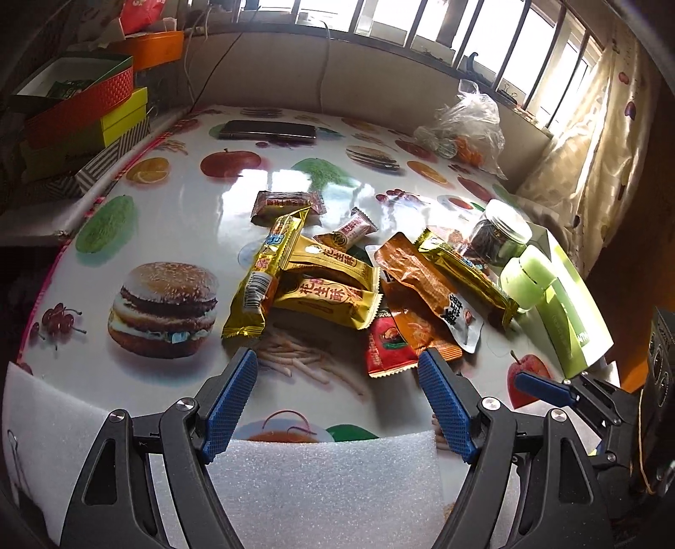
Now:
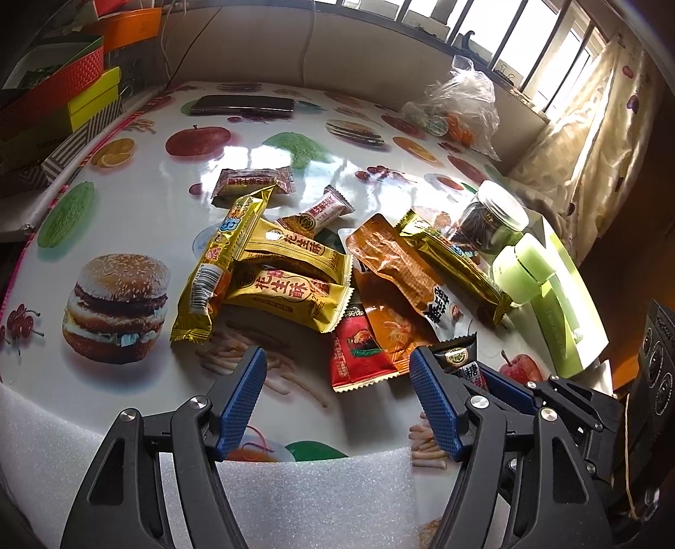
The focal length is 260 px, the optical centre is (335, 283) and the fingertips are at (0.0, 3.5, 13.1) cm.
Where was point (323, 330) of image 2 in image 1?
[359, 327]
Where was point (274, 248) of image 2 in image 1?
[315, 260]
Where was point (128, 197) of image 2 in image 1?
[169, 212]
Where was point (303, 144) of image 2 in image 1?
[328, 169]
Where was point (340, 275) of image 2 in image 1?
[370, 284]
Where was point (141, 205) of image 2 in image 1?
[183, 219]
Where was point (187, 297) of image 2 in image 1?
[241, 300]
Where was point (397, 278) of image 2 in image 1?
[417, 286]
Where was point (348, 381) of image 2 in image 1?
[381, 369]
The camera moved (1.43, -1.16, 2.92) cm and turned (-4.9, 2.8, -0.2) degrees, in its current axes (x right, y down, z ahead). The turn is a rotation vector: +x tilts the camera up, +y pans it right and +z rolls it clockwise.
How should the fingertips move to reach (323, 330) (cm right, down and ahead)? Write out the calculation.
Match in image 1: (359, 327)
Lens distortion: small
With the camera's turn undone = (359, 327) rotated by (4.9, -2.8, 0.2) degrees = (346, 304)
Disparity in y = 304 - 330 = -26 px
Pixels from centre = 304 - 283 = 21 px
Depth = (focal length * move down - pixels from centre * move ahead) / disparity = (260 * (-1.16) - 21 * 2.92) / (-26) = (-301.6 - 61.32) / (-26) = -362.92 / (-26) = 14.0 cm
Right of the camera = (x - centre x) * depth / focal length = (323 - 335) * 14.0 / 260 = -0.6 cm
Down from the camera = (y - centre y) * depth / focal length = (330 - 283) * 14.0 / 260 = 2.5 cm
From the fingertips = (right, down, depth) - fingertips = (-0.6, 2.5, 14.0) - (0.0, 3.5, 13.1) = (-0.6, -1.0, 0.9) cm
Between the fingers? maybe
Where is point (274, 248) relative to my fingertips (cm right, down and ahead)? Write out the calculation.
Match in image 1: (315, 260)
Lens distortion: small
With the camera's turn undone = (315, 260) rotated by (4.9, -2.8, 0.2) degrees = (302, 237)
Disparity in x = 302 - 274 = 28 px
Pixels from centre = 302 - 335 = -33 px
Depth = (focal length * move right - pixels from centre * move ahead) / disparity = (260 * 1.43 - (-33) * 2.92) / 28 = (371.8 - (-96.36)) / 28 = 468.16 / 28 = 16.7 cm
Right of the camera = (x - centre x) * depth / focal length = (274 - 335) * 16.7 / 260 = -3.9 cm
Down from the camera = (y - centre y) * depth / focal length = (248 - 283) * 16.7 / 260 = -2.2 cm
From the fingertips = (right, down, depth) - fingertips = (-3.9, -2.2, 16.7) - (0.0, 3.5, 13.1) = (-3.9, -5.7, 3.6) cm
Between the fingers? no
